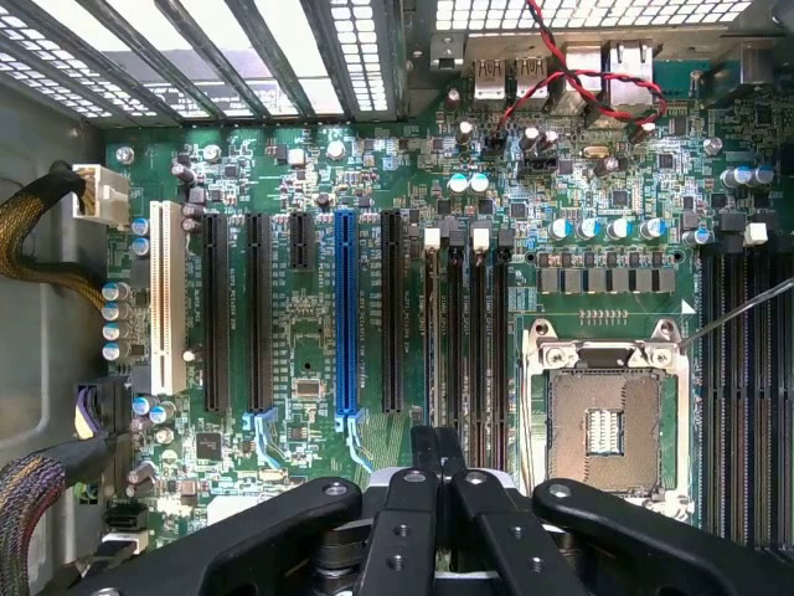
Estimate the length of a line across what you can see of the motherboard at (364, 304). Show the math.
Actual span ≈ 29.1 cm
Endpoints: (105, 315), (747, 290)
Span in the image = sqrt((747 - 105)^2 + (315 - 290)^2) = 642 px
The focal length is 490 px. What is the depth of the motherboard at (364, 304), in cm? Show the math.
Depth = focal length * actual span / span in the image = 490 * 29.1 / 642 = 22.2 cm
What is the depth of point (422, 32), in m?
0.188
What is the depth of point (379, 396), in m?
0.227
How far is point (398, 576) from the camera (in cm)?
7.2
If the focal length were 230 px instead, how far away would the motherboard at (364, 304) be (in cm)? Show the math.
Depth = focal length * actual span / span in the image = 230 * 29.1 / 642 = 10.4 cm
